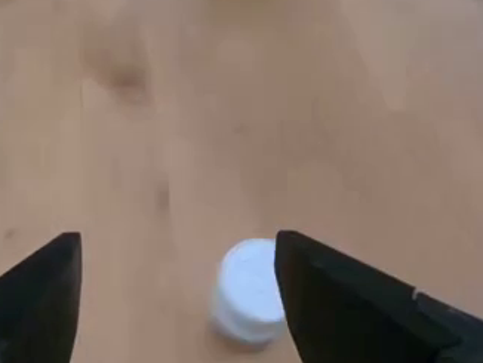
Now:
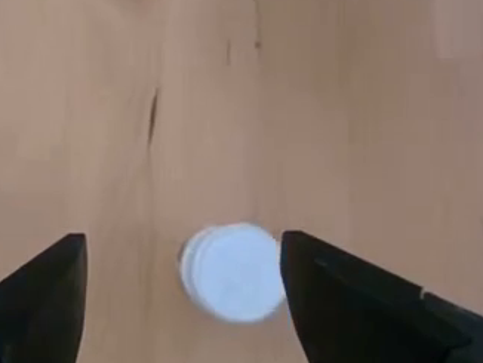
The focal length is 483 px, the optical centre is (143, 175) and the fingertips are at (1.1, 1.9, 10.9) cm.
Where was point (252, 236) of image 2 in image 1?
[257, 247]
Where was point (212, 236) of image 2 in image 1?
[227, 260]
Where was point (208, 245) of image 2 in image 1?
[224, 268]
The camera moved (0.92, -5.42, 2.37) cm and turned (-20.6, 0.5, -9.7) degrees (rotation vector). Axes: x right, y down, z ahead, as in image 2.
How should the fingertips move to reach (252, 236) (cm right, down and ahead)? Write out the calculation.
Match in image 1: (257, 247)
Lens distortion: small
Corrected for the turn = (257, 247) rotated by (20.6, -0.5, 9.7) degrees = (254, 90)
Parallax in y = 90 - 236 = -146 px
Pixels from centre = 90 - 175 = -85 px
Depth = (focal length * move down - pixels from centre * move ahead) / parallax = (483 * (-5.42) - (-85) * 2.37) / (-146) = (-2617.86 - (-201.45)) / (-146) = -2416.41 / (-146) = 16.6 cm
Right of the camera = (x - centre x) * depth / focal length = (252 - 143) * 16.6 / 483 = 3.7 cm
Down from the camera = (y - centre y) * depth / focal length = (236 - 175) * 16.6 / 483 = 2.1 cm
Offset = (right, down, depth) - fingertips = (3.7, 2.1, 16.6) - (1.1, 1.9, 10.9) = (2.6, 0.2, 5.7) cm
Between the fingers? no
